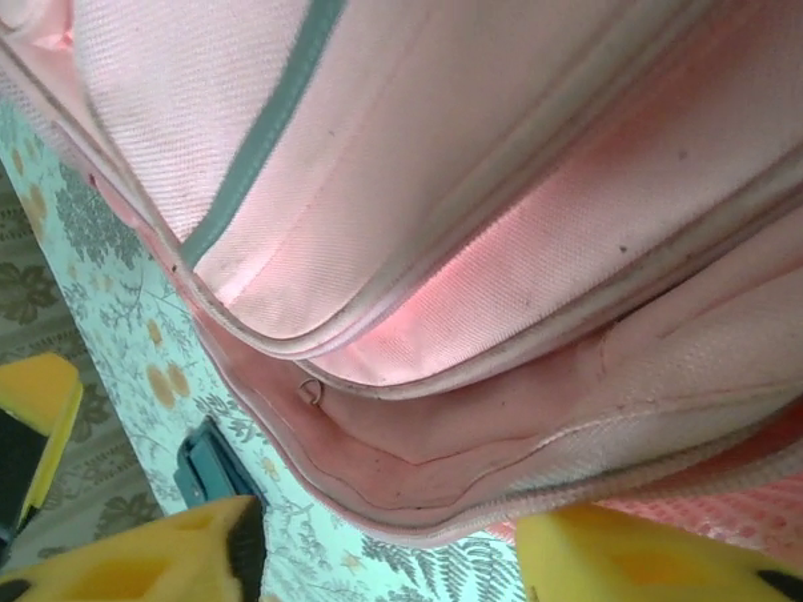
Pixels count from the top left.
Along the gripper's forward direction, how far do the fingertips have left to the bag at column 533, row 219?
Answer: approximately 2.4 centimeters
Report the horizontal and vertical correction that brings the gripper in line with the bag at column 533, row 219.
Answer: right by 2.7 centimeters / up by 4.8 centimeters
